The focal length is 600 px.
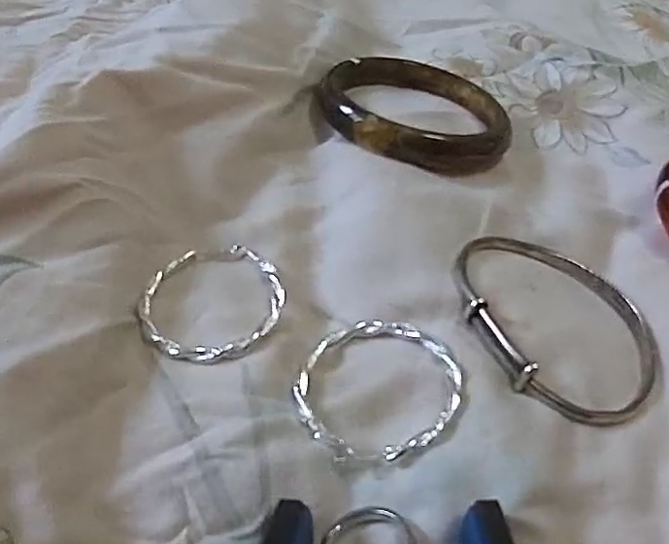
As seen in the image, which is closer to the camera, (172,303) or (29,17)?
(172,303)

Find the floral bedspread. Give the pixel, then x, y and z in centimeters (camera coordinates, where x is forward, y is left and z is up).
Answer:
(10, 191), at (14.2, 8.6, 2.4)

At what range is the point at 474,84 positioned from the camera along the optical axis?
242mm

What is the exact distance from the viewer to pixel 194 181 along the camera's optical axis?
0.179 meters

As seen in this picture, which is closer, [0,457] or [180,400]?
[0,457]

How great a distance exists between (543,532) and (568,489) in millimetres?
15

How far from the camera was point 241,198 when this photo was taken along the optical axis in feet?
0.598

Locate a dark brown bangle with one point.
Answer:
(413, 148)

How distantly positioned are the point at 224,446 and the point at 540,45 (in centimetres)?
25.8

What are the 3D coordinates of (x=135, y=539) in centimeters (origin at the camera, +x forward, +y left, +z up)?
(10.7, 4.2, -5.2)

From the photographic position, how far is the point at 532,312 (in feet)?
0.533

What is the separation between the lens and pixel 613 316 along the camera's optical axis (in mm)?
168

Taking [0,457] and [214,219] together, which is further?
[214,219]

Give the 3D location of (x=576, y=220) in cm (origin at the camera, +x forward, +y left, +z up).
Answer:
(19.9, -8.5, 2.0)

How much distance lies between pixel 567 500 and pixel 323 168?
0.417ft

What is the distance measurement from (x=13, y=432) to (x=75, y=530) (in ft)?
0.082

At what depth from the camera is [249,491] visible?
0.386ft

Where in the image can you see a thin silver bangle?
(641, 339)

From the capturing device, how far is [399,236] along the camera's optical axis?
0.176 m

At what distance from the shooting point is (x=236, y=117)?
0.197 metres
